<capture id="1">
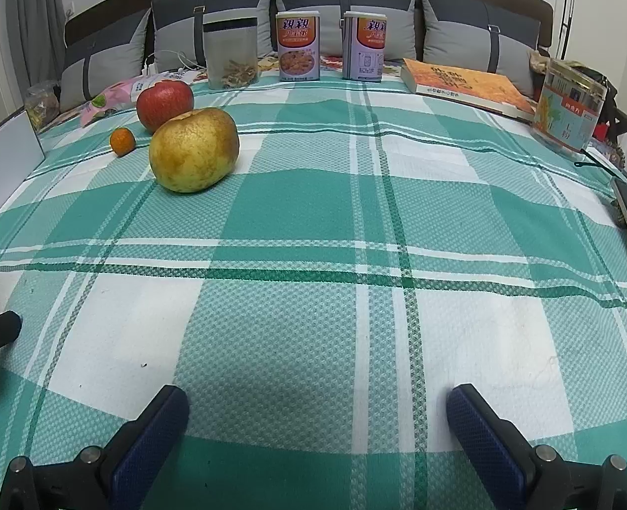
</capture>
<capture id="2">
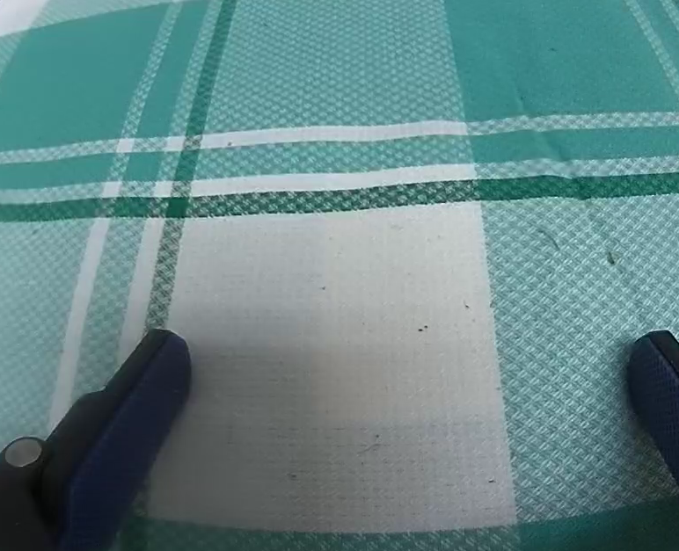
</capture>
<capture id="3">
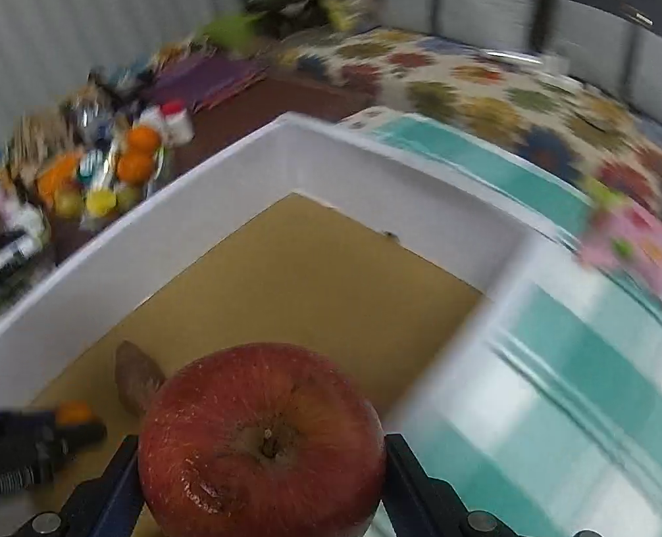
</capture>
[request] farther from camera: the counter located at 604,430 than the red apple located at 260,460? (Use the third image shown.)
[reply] yes
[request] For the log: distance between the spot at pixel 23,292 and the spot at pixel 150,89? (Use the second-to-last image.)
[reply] approximately 7.8 centimetres
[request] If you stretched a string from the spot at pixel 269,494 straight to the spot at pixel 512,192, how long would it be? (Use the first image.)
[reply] approximately 25.5 centimetres
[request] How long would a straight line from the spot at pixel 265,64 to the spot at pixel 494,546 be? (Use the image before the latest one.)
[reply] approximately 15.1 centimetres
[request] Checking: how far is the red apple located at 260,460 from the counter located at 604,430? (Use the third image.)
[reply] approximately 32.5 centimetres
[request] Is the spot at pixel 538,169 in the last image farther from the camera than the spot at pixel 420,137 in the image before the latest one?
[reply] yes
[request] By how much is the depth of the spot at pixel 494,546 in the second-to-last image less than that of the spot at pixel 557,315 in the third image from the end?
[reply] 3.0 centimetres
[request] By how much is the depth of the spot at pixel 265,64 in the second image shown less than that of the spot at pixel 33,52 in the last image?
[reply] 157.4 centimetres
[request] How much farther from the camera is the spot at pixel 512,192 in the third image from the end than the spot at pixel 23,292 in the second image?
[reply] 7.1 centimetres
